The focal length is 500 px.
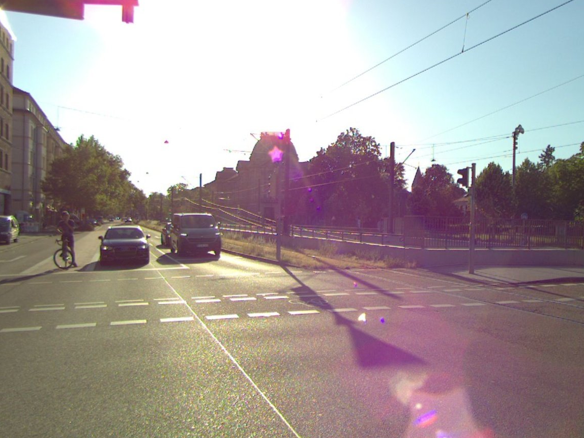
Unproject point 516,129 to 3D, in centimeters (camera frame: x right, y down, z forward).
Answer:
(2500, -955, 5416)

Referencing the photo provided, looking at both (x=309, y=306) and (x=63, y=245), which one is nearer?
(x=309, y=306)

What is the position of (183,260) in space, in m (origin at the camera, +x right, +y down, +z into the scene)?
(-4.15, 1.53, 19.66)

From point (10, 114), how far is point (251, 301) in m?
71.0

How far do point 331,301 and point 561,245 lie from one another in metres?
14.6

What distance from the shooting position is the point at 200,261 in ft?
61.7

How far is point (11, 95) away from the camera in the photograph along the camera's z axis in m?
69.2

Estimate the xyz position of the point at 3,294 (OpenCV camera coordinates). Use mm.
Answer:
(-6042, 1538, 11004)

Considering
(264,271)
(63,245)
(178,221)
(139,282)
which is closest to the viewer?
(139,282)

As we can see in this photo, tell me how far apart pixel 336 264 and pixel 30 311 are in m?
10.5

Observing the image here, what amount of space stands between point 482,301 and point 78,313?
733cm

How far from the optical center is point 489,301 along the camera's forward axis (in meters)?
9.75

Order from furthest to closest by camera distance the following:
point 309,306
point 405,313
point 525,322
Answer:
point 309,306, point 405,313, point 525,322

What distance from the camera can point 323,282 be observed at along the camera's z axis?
40.6 feet

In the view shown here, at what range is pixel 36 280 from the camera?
1359 cm

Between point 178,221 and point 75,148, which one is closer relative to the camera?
point 178,221

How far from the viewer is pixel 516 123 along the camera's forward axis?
178ft

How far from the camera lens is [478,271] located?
48.0 ft

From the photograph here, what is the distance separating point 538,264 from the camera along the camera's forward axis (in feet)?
54.9

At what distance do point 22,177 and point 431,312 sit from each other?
72.3 metres

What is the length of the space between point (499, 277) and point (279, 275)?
6.02 metres

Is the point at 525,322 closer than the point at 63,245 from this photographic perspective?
Yes

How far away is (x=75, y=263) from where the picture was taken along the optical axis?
18544 millimetres
